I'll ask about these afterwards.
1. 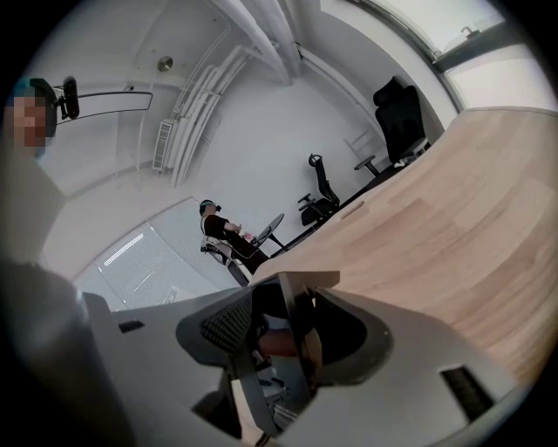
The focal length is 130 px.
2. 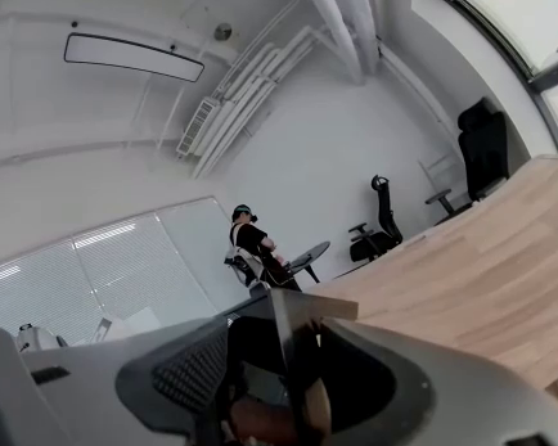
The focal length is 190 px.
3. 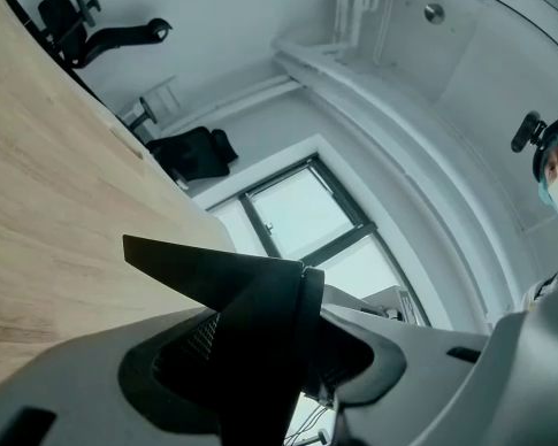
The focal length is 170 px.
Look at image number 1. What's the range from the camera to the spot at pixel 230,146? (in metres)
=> That's 2.02 m.
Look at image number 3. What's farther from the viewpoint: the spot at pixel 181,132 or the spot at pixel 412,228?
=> Looks like the spot at pixel 181,132.
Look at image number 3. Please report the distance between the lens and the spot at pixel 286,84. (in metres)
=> Looks like 1.52 m.
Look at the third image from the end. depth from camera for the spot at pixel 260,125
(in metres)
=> 1.76 m.
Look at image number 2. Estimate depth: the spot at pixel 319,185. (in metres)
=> Approximately 2.51 m.
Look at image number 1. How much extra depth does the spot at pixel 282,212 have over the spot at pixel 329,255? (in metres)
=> Roughly 1.92 m.
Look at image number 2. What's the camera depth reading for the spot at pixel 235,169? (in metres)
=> Depth: 3.08 m.
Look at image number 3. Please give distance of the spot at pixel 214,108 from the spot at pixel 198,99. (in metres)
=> Estimated: 0.35 m.
